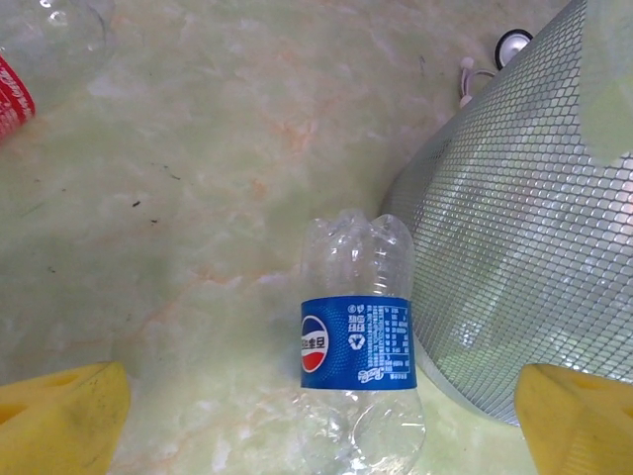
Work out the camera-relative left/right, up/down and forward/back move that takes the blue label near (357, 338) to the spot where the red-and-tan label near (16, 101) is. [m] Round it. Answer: Left 0.15m; up 0.11m; back 0.00m.
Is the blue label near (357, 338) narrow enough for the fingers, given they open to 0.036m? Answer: No.
